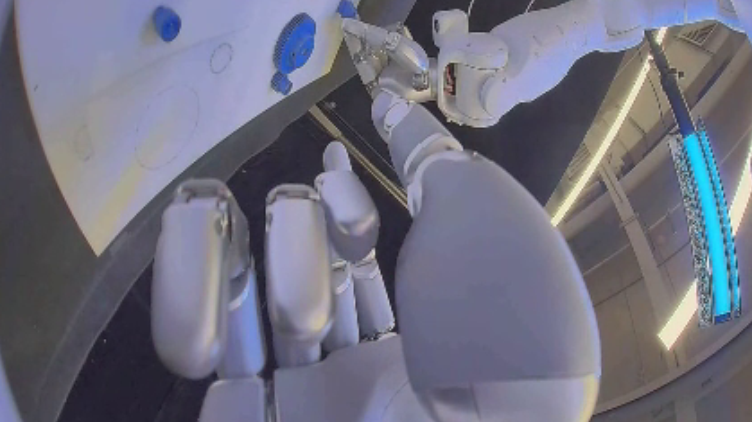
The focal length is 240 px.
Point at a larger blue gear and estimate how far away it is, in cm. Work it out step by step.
Pixel: (295, 43)
Endpoints: (282, 70), (308, 17)
Apparent span = sqrt((308 - 282)^2 + (70 - 17)^2) = 59 px
Real span: about 5.6 cm
Depth = focal length * real span / apparent span = 240 * 5.6 / 59 = 22.8 cm
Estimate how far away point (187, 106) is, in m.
0.147
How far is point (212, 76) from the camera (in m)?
0.158
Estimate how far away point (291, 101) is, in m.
0.348
